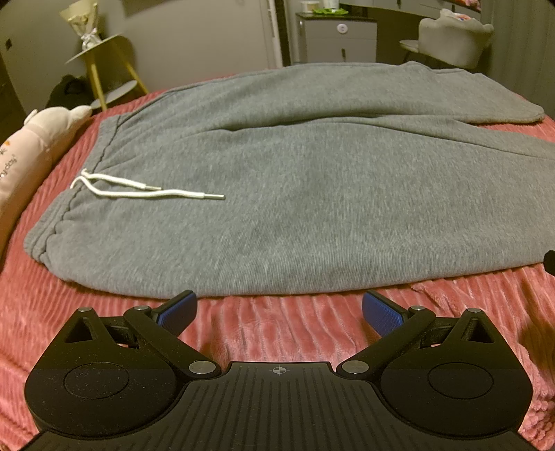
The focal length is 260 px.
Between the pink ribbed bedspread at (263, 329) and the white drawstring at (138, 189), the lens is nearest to the pink ribbed bedspread.
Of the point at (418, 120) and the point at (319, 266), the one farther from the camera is the point at (418, 120).
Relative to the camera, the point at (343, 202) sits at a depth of twenty-seven centimetres.
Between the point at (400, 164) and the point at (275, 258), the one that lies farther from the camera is the point at (400, 164).
